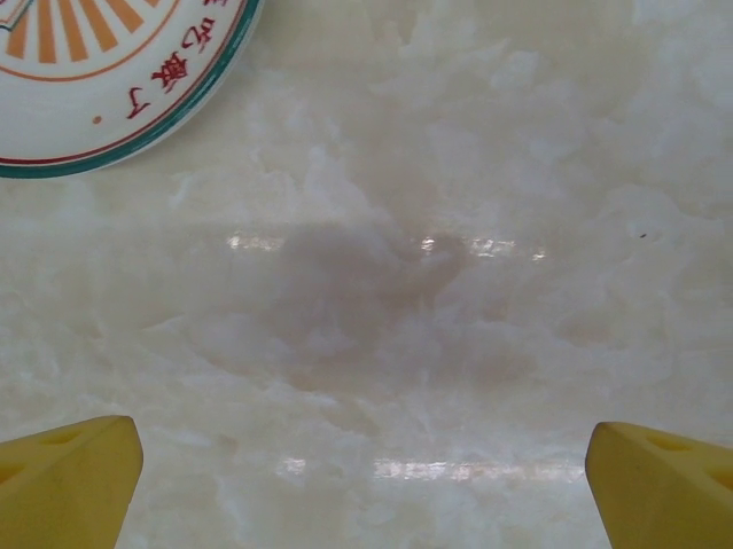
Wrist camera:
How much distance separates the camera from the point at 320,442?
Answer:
approx. 221 millimetres
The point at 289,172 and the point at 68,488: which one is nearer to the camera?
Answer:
the point at 68,488
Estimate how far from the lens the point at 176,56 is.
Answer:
approx. 175 millimetres
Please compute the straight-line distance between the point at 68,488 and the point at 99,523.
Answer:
approx. 14 millimetres
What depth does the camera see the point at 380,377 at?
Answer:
approx. 214 millimetres
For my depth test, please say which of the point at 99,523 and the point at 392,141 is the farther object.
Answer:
the point at 392,141
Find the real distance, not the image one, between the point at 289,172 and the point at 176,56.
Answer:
approx. 62 millimetres
